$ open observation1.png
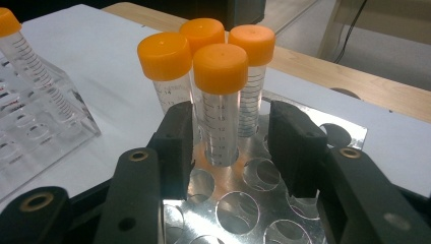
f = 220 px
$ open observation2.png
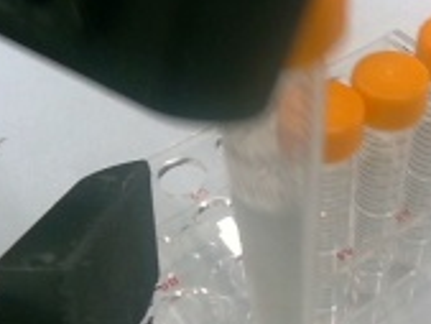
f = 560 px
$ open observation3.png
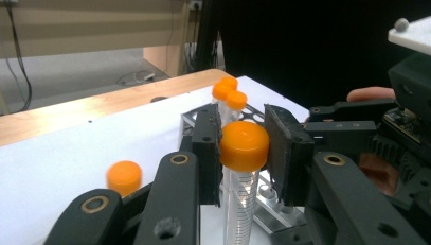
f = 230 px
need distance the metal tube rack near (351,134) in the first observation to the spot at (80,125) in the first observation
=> 222mm
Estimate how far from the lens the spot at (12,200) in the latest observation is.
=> 238mm
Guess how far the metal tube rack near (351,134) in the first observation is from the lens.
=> 128mm
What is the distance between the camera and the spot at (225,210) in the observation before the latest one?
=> 188mm
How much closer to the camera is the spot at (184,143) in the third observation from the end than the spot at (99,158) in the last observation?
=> 225mm
